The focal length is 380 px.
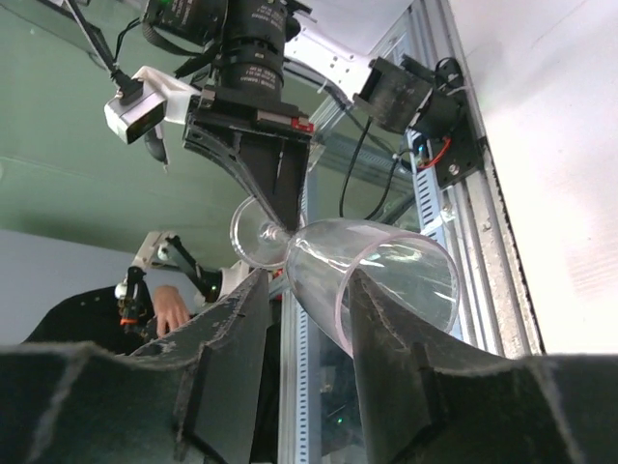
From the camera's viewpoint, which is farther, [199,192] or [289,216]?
[199,192]

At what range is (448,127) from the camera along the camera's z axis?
516mm

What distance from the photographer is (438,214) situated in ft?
1.74

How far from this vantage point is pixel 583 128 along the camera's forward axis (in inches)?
15.07

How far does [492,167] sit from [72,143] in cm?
143.9

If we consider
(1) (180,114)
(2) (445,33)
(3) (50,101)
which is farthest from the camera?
(3) (50,101)

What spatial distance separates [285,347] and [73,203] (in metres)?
1.33

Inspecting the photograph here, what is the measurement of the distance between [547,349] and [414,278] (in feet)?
0.90

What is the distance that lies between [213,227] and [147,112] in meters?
1.68

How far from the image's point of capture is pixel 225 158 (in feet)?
1.02

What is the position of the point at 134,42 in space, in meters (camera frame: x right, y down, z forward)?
(-0.353, -0.377, 0.742)

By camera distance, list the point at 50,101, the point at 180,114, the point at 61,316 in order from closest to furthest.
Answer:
the point at 180,114
the point at 61,316
the point at 50,101

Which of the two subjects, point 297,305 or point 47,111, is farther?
point 47,111

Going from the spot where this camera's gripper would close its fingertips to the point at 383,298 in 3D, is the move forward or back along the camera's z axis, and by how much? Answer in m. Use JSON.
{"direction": "back", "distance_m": 0.041}

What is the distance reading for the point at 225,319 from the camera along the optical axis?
9.3 centimetres

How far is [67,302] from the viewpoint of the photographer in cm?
105.4

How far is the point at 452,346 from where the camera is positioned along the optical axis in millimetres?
75

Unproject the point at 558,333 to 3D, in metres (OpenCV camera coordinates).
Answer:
(0.238, 0.099, 0.361)

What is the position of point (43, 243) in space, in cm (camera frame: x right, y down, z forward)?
(-125.4, 5.3, 174.6)

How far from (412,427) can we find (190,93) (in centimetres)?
29.0

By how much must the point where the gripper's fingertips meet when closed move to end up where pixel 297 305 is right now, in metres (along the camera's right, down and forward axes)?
(-0.029, 0.147, 0.686)

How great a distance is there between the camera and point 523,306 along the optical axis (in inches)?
15.60

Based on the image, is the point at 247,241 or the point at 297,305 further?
the point at 297,305

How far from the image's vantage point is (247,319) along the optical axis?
0.311ft

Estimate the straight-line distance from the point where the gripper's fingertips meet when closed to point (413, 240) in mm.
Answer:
57

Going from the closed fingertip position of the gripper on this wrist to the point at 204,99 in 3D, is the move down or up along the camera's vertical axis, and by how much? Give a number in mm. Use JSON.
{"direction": "up", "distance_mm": 115}

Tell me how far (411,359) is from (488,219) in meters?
0.44
